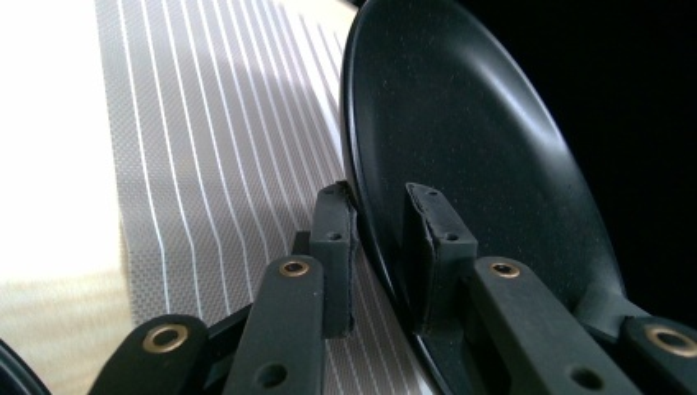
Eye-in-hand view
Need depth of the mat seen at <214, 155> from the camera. 197 millimeters
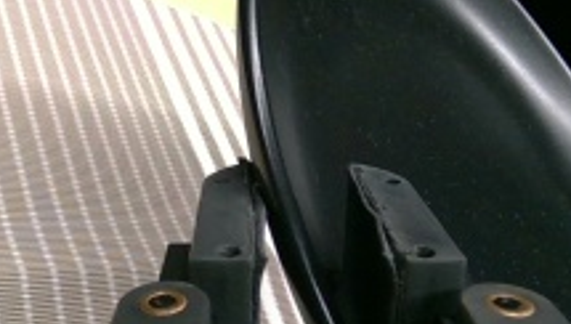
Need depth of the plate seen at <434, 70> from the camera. 216 millimeters
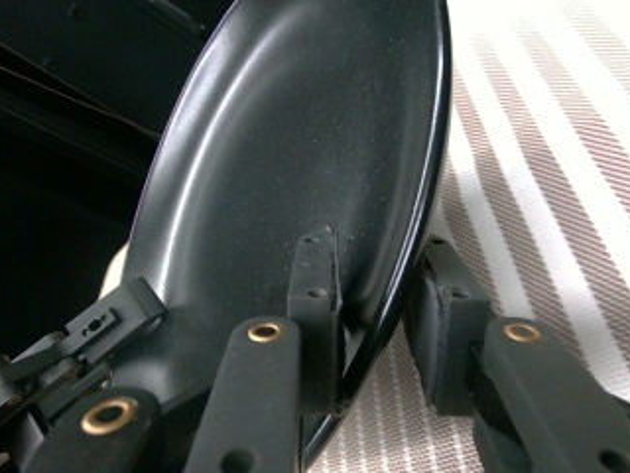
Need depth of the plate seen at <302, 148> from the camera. 185 millimeters
